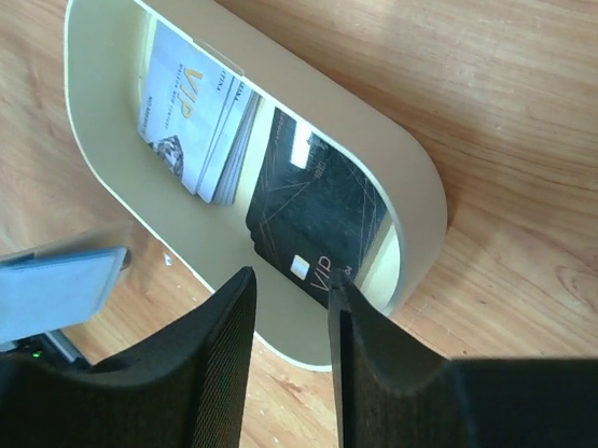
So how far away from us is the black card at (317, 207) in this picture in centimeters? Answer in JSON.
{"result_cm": 19.6}

